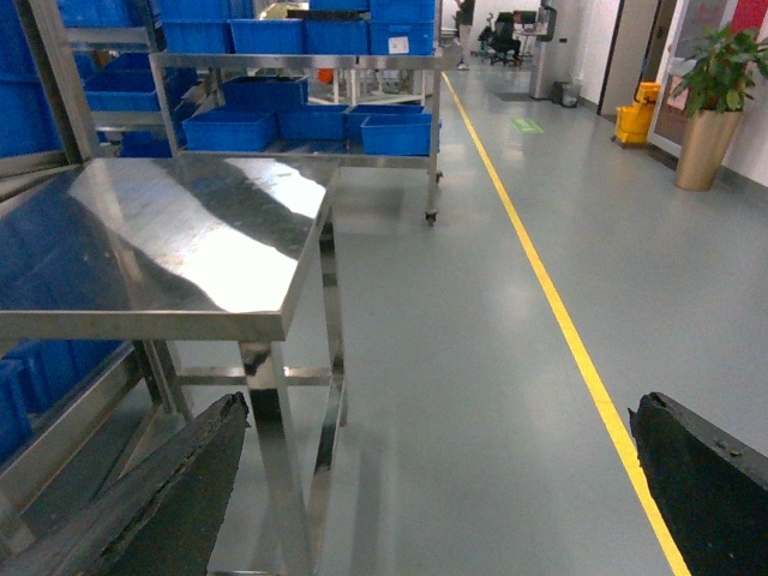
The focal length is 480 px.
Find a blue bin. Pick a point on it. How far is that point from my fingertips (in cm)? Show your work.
Where the fingertips would meet: pixel (434, 407), depth ≈ 10.1 cm
Blue bin: pixel (289, 35), depth ≈ 245.2 cm
Forward = object depth - fingertip depth = 245.2 - 10.1 = 235.1 cm
Right of the fingertips ≈ -53.0 cm
Down from the fingertips ≈ -137.0 cm
Distance = sqrt(forward^2 + right^2 + down^2) = sqrt(235.1^2 + (-53.0)^2 + (-137.0)^2) = 277.2 cm
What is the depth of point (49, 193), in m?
0.872
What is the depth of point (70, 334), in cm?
53.7
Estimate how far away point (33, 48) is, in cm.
92.9
